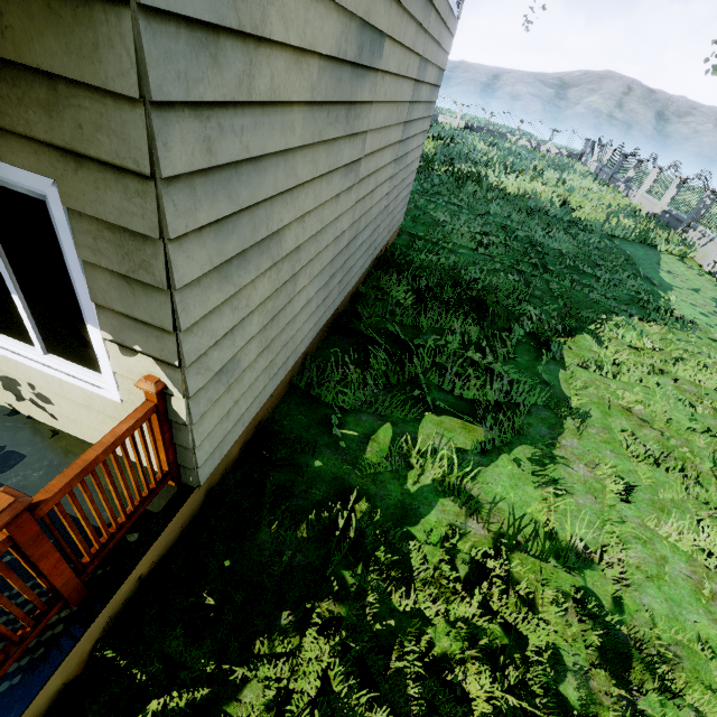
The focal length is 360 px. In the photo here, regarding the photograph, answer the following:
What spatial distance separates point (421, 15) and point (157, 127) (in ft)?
14.6

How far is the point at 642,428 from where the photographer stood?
5.16m

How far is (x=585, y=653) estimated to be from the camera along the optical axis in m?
2.81

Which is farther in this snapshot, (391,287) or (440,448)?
(391,287)

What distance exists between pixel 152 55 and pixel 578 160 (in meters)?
44.0

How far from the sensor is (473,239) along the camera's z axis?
32.2 feet

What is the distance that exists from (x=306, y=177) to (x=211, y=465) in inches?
92.3

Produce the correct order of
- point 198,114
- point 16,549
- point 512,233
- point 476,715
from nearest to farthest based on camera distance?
point 198,114 → point 16,549 → point 476,715 → point 512,233

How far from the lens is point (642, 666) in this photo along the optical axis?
9.28 ft

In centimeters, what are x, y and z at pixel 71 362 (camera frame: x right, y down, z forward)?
(-193, 3, 241)

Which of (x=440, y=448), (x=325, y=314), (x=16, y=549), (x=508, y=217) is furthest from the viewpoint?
(x=508, y=217)

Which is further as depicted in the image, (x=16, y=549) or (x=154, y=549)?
(x=154, y=549)

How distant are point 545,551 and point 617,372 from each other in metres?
4.12

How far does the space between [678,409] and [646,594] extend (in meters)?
3.73

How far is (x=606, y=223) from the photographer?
15.1 meters

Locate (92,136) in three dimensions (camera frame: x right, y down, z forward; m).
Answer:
(-1.01, -0.85, 1.37)

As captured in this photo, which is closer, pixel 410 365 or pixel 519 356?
pixel 410 365

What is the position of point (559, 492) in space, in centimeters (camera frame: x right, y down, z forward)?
(209, 139, 372)

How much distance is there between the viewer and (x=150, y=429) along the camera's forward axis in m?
2.25

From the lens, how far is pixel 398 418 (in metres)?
4.32

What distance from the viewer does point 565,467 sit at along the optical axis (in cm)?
427

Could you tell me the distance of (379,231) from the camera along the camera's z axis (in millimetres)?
6375

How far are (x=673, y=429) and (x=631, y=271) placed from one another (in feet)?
25.0
